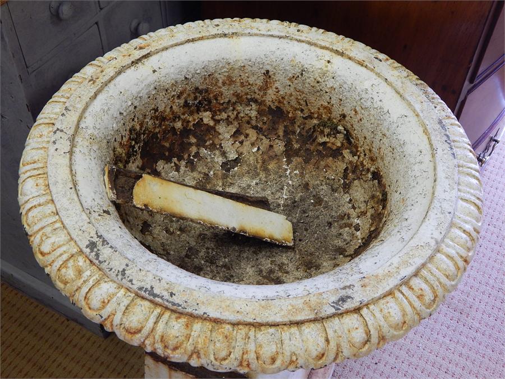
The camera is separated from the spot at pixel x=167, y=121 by 45.8 in.
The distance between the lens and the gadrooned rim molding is 34.3 in.
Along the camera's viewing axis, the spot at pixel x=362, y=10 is 54.3 in out.
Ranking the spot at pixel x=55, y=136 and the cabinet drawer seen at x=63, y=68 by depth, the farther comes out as the cabinet drawer seen at x=63, y=68.
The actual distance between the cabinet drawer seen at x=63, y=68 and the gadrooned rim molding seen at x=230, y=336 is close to 22.1 in.
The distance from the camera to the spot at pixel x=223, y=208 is 41.1 in.
